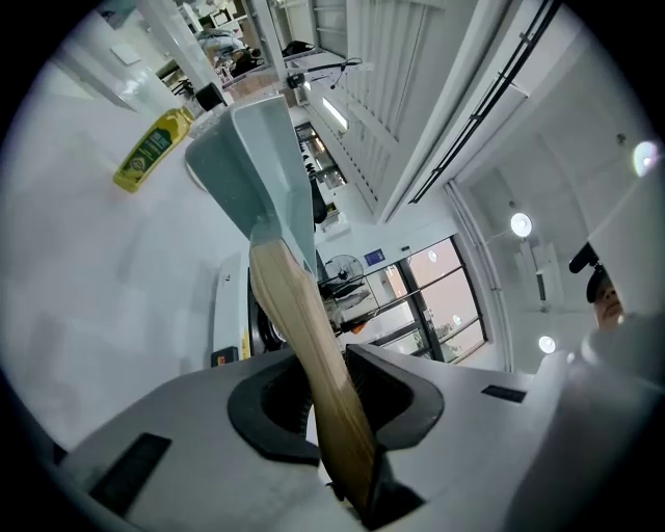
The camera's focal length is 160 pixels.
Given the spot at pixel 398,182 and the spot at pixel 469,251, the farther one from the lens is the spot at pixel 469,251.
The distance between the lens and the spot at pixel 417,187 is 2.3 m.
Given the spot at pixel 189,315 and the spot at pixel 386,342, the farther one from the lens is the spot at pixel 386,342.
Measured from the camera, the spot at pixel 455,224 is 3.7 m away.
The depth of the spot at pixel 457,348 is 3.6 m.
